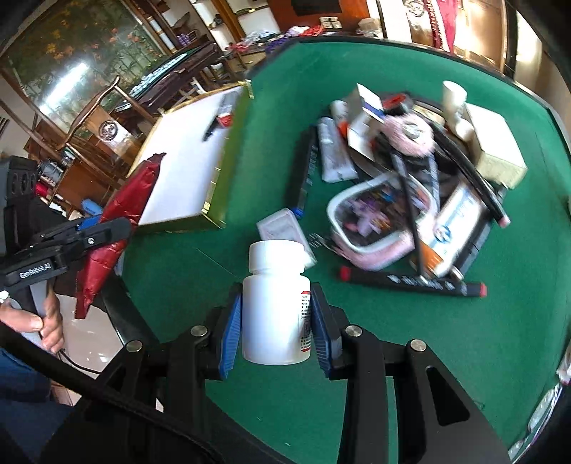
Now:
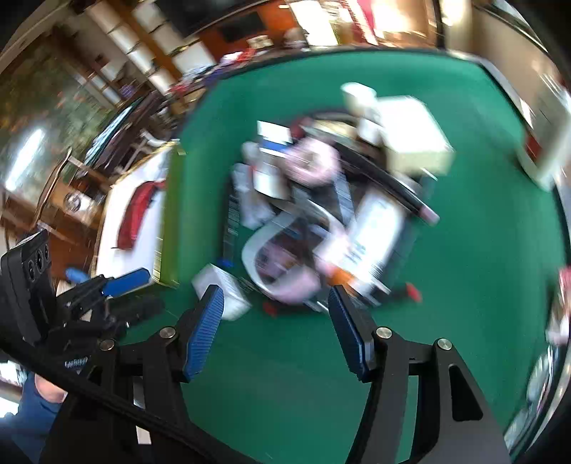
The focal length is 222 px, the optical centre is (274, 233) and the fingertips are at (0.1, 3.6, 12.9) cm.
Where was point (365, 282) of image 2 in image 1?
[445, 262]
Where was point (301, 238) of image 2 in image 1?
[394, 200]
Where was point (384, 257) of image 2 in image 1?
[463, 246]
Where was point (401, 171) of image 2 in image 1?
[481, 172]
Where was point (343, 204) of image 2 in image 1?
[434, 185]
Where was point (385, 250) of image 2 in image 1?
[464, 240]
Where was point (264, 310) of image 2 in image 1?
[332, 269]
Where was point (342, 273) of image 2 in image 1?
[428, 250]
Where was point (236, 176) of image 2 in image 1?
[324, 129]
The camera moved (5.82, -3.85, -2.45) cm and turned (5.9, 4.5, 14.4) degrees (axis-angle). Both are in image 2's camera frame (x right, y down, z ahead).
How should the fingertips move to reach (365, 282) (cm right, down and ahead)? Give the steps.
Match in image 1: (445, 262)
Lens distortion: too large to triangulate
Estimated depth ≈ 18.6 cm
Right of the camera ≈ 8.3 cm
Down from the camera ≈ 4.4 cm
Offset = (right, down, depth) - fingertips = (8.3, 4.4, 18.6) - (0.1, 3.6, 12.9) = (8.2, 0.8, 5.7) cm
If I closed now, would that point be between the fingertips? no
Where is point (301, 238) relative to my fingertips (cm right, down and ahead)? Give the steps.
Match in image 1: (394, 200)
Lens distortion: too large to triangulate
Estimated depth ≈ 21.0 cm
Right of the camera = (x - centre x) * depth / focal length = (301 - 274) * 21.0 / 222 = 2.6 cm
Down from the camera = (y - centre y) * depth / focal length = (238 - 233) * 21.0 / 222 = 0.5 cm
Offset = (right, down, depth) - fingertips = (2.6, 0.5, 21.0) - (0.1, 3.6, 12.9) = (2.5, -3.1, 8.1) cm
If I closed now, would that point be between the fingertips? no
